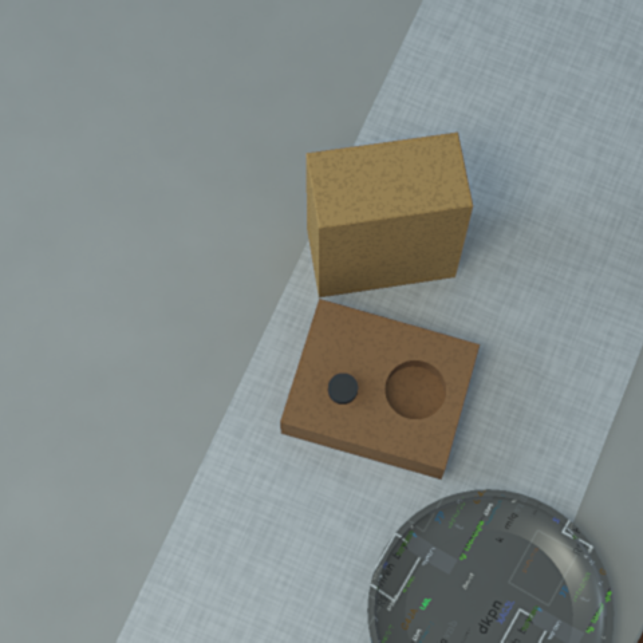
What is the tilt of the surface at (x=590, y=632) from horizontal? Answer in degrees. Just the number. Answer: 22
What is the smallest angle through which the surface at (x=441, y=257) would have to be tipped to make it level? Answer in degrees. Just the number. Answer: 90
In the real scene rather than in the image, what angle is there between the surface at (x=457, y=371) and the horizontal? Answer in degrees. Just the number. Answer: 0
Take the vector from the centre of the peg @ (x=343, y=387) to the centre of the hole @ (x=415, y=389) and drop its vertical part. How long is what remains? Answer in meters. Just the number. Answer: 0.043
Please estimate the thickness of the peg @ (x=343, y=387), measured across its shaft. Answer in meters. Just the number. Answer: 0.018
